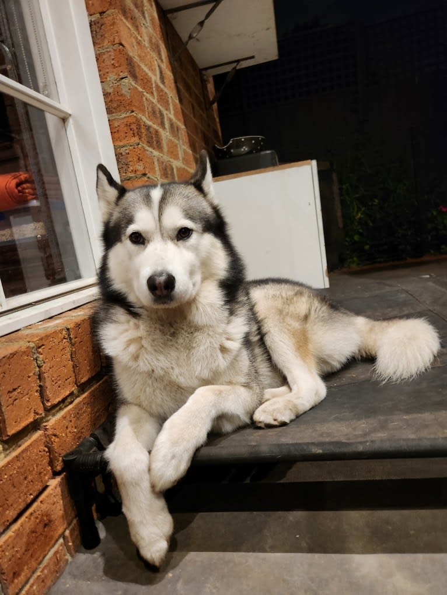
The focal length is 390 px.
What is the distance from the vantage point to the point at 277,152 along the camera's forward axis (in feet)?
18.4

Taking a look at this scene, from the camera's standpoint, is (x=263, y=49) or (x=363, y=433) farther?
(x=263, y=49)

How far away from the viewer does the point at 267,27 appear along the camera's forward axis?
135 inches

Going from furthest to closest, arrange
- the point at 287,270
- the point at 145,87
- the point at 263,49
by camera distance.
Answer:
the point at 263,49 → the point at 287,270 → the point at 145,87

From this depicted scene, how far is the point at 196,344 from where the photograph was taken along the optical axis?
4.19 ft

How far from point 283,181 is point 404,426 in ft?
6.91

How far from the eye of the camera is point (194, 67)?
147 inches

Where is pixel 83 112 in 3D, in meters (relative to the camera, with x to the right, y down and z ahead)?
(-0.66, -0.87, 1.83)

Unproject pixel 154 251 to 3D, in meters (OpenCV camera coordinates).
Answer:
(-0.21, -0.14, 1.20)

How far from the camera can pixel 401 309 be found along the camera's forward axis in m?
2.41

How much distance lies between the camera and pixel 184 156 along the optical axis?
2.82m

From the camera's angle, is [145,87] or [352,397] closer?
[352,397]

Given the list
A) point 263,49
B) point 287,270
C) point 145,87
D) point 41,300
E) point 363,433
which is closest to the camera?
point 363,433

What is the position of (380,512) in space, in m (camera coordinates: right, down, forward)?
(0.46, 0.63, 1.14)

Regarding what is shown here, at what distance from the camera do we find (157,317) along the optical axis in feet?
4.23

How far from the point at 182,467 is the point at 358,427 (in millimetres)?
536

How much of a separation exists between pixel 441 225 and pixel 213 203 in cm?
515

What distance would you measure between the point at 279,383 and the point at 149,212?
2.84 feet

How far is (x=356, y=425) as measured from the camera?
119cm

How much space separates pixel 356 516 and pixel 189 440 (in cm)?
54

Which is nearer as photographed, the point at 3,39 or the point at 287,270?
the point at 3,39

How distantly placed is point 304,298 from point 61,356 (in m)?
1.09

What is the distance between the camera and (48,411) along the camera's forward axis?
3.72 feet
